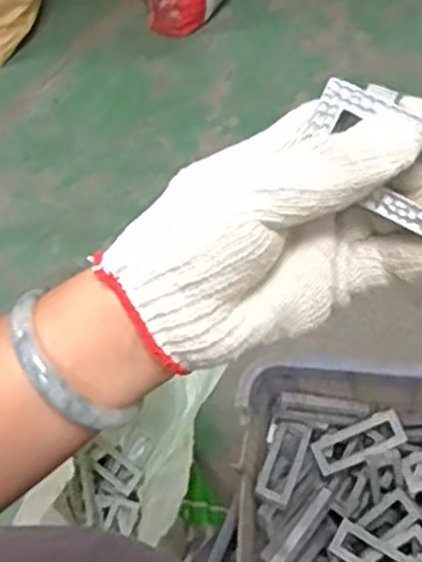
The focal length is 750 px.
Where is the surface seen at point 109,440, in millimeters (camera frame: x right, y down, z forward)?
(-160, 252, 1225)

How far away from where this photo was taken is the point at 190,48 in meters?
1.770

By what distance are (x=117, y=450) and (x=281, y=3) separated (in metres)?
1.157

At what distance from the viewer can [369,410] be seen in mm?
927

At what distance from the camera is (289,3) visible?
1.793 m

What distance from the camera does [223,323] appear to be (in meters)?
0.292

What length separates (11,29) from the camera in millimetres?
1737

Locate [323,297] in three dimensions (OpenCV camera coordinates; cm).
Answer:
(4.6, 0.7, 30.4)

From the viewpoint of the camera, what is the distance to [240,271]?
0.279m

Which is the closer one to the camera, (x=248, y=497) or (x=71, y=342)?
(x=71, y=342)

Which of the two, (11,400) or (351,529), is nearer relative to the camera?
(11,400)

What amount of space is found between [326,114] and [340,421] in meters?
0.693

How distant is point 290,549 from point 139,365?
0.671 metres

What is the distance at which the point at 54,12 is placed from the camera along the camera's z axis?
1850 mm

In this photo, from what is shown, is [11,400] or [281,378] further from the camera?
[281,378]

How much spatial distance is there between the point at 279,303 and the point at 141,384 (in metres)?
0.066

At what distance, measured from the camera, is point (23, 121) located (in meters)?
1.718

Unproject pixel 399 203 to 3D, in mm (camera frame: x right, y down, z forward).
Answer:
(73, -30, 287)

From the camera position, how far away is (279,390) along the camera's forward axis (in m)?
0.901

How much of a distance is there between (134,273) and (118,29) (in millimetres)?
1657
